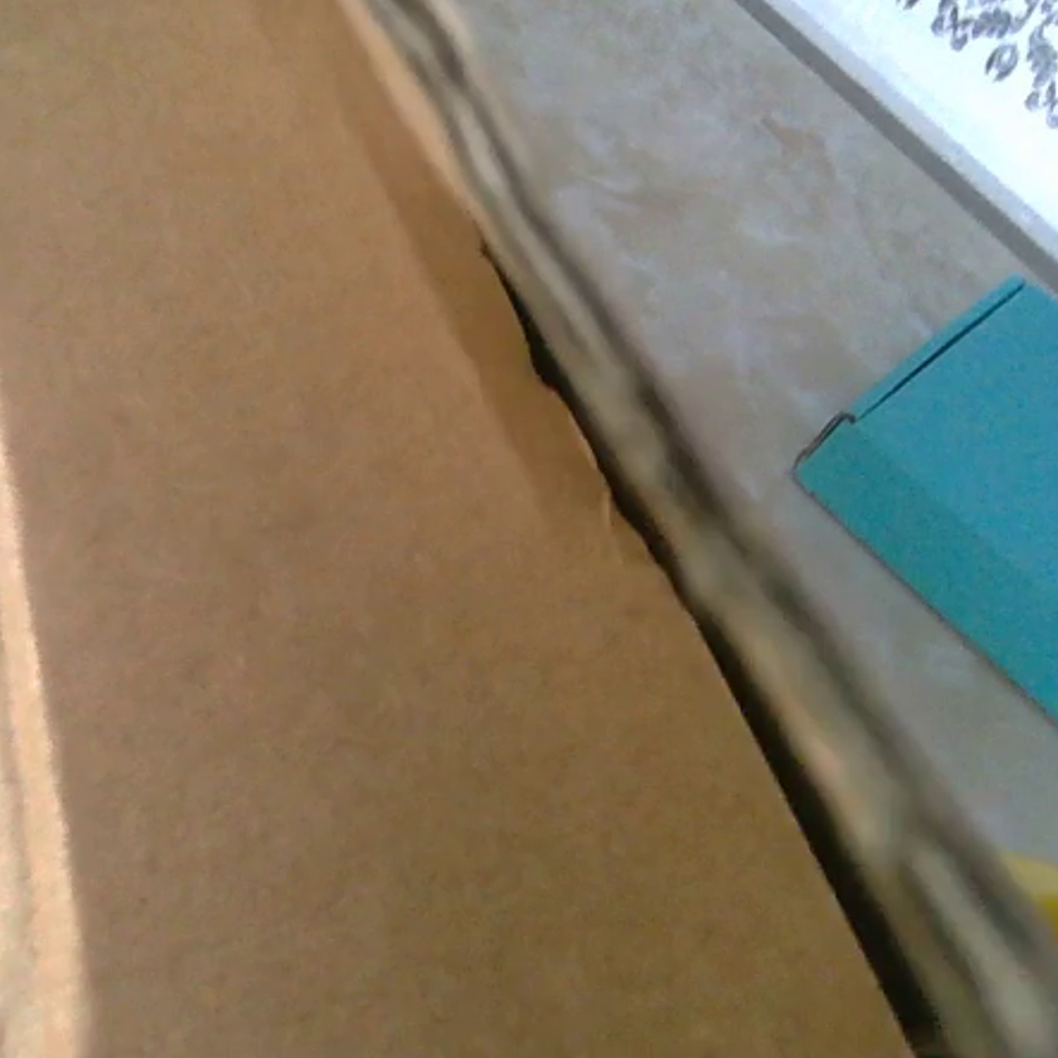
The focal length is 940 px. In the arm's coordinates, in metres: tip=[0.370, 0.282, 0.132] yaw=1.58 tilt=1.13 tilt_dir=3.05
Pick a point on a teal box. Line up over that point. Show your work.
Teal box: at (994, 469)
Spot straight below the gripper: (275, 1036)
Offset right in the image ≈ 0.196 m
Offset up in the image ≈ 0.147 m
Image right, in the arm's axes = (cos(yaw), sin(yaw)) = (cos(1.58), sin(1.58)) = (-0.009, 1.000)
Image up, in the arm's axes = (-sin(yaw), cos(yaw)) = (-1.000, -0.009)
Move = offset right × image right + offset up × image up = 0.196 × (-0.009, 1.000) + 0.147 × (-1.000, -0.009) = (-0.149, 0.195) m
Target = tip + move = (0.370, 0.282) + (-0.149, 0.195) = (0.221, 0.477) m
Distance to move = √((-0.149)² + 0.195²) = 0.245 m
Lined up to begin with (within 0.02 m)? 0.245 ≥ 0.02, so no
